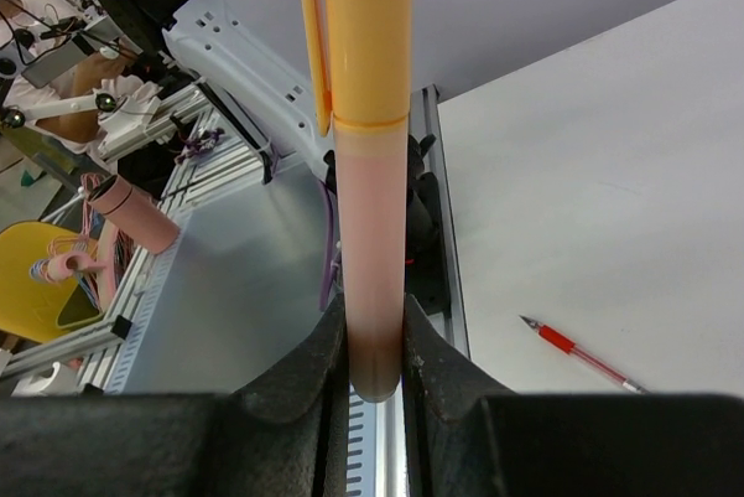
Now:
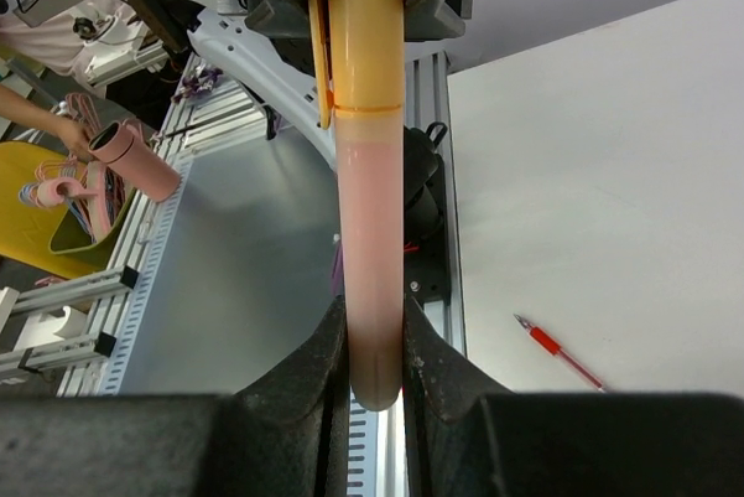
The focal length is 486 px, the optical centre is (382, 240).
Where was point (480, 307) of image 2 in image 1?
[483, 314]
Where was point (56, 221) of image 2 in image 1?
[65, 296]
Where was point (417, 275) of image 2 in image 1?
[414, 287]
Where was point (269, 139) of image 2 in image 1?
[265, 183]
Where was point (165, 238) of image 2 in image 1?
[160, 287]
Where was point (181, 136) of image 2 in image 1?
[182, 193]
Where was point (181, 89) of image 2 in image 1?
[185, 151]
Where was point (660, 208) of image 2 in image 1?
[667, 192]
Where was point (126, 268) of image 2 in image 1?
[119, 317]
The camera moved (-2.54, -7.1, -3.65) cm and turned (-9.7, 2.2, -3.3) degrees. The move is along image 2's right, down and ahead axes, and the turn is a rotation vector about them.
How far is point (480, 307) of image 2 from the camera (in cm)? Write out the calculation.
Match in image 1: (483, 314)
Lens distortion: small
Without the rotation = (483, 314) rotated by (9.7, -2.2, 3.3) degrees = (461, 236)
Disparity in y = 236 - 307 = -71 px
Pixels from centre = 236 - 240 = -4 px
Depth = (focal length * move down - pixels from centre * move ahead) / disparity = (486 * (-7.1) - (-4) * (-3.65)) / (-71) = (-3450.6 - 14.6) / (-71) = -3465.2 / (-71) = 48.8 cm
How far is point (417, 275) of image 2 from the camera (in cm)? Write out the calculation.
Match in image 1: (414, 287)
Lens distortion: small
Without the rotation = (414, 287) rotated by (9.7, -2.2, 3.3) degrees = (395, 206)
Disparity in y = 206 - 275 = -69 px
Pixels from centre = 206 - 240 = -34 px
Depth = (focal length * move down - pixels from centre * move ahead) / disparity = (486 * (-7.1) - (-34) * (-3.65)) / (-69) = (-3450.6 - 124.1) / (-69) = -3574.7 / (-69) = 51.8 cm
